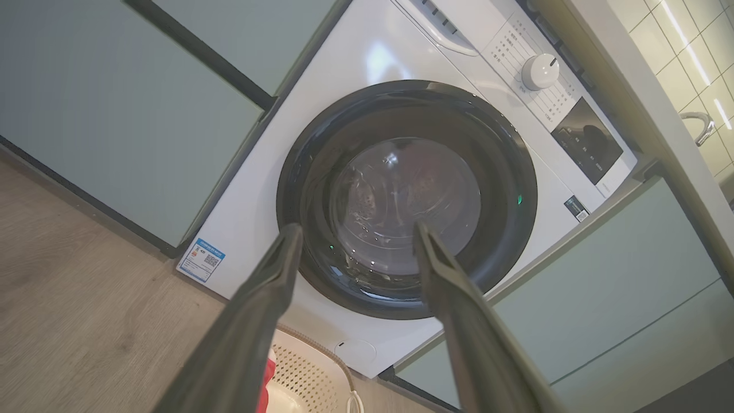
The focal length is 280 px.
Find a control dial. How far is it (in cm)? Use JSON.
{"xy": [540, 71], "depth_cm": 43.8}
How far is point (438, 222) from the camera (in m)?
0.583
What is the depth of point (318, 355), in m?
0.605
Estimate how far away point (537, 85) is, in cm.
44.6
